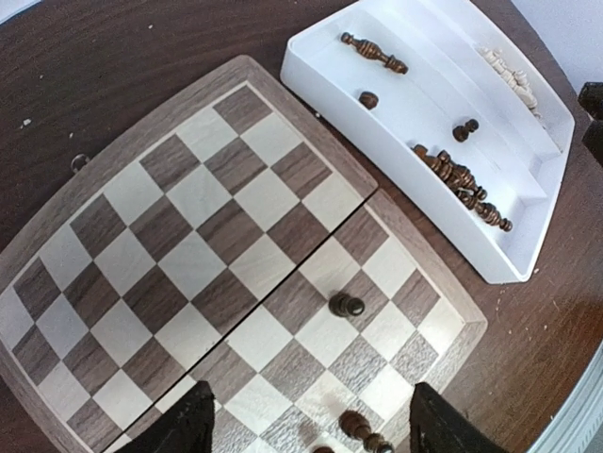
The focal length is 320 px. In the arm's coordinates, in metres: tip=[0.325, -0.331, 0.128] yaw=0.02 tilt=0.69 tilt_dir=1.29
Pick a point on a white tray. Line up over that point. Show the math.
White tray: at (515, 158)
Where the gripper would land: (276, 358)
Error right in the picture ≈ 0.224 m
Error up in the picture ≈ 0.164 m
Picture right, in the arm's axes = (cos(yaw), sin(yaw)) = (cos(0.02), sin(0.02)) = (1.000, 0.020)
Picture up, in the arm's axes = (-sin(yaw), cos(yaw)) = (-0.020, 1.000)
Move = error right · picture right + error up · picture up = 0.224 · (1.000, 0.020) + 0.164 · (-0.020, 1.000) = (0.221, 0.168) m
New position = tip + move = (0.325, -0.331) + (0.221, 0.168) = (0.546, -0.163) m
Distance to move = √(0.221² + 0.168²) = 0.278 m
Already lined up (within 0.02 m)? 0.278 ≥ 0.02, so no
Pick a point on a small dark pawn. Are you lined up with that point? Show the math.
Small dark pawn: at (462, 132)
Where the gripper would land: (276, 358)
Error right in the picture ≈ 0.171 m
Error up in the picture ≈ 0.188 m
Picture right, in the arm's axes = (cos(yaw), sin(yaw)) = (cos(0.02), sin(0.02)) = (1.000, 0.020)
Picture up, in the arm's axes = (-sin(yaw), cos(yaw)) = (-0.020, 1.000)
Move = error right · picture right + error up · picture up = 0.171 · (1.000, 0.020) + 0.188 · (-0.020, 1.000) = (0.167, 0.191) m
New position = tip + move = (0.325, -0.331) + (0.167, 0.191) = (0.492, -0.140) m
Distance to move = √(0.167² + 0.191²) = 0.254 m
Lined up (within 0.02 m)? 0.254 ≥ 0.02, so no
